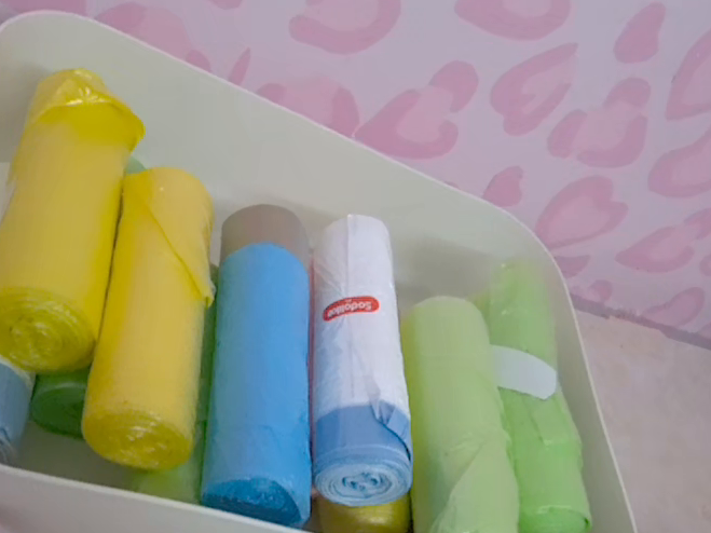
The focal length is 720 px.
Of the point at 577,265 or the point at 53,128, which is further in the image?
the point at 577,265

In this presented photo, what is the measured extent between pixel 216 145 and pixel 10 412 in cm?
21.8

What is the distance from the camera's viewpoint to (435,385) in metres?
0.361

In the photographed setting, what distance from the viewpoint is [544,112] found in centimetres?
54.6

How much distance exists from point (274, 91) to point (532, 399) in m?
0.243

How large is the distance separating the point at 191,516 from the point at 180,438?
0.031 metres

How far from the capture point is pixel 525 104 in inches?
21.12

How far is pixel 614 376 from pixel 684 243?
133 mm

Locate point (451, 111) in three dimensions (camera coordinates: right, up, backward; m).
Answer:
(0.059, 0.092, -0.527)

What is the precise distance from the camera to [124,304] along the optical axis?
0.288 meters

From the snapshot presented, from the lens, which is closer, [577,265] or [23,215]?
[23,215]

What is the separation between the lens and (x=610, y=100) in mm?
550

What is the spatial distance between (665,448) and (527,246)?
21.2 centimetres

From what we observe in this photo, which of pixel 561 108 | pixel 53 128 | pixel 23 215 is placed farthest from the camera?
pixel 561 108

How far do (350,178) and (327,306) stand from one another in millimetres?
125

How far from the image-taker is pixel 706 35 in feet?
1.738

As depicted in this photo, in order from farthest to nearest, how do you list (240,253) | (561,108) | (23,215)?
(561,108), (240,253), (23,215)

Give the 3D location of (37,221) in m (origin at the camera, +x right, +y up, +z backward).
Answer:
(-0.128, 0.016, -0.284)

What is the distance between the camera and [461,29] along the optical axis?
1.596 feet

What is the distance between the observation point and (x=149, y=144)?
43.5cm

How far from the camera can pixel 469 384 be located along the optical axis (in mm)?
362

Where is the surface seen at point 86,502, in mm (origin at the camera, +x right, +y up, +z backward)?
(-96, -78, -238)

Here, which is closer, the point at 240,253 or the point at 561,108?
the point at 240,253
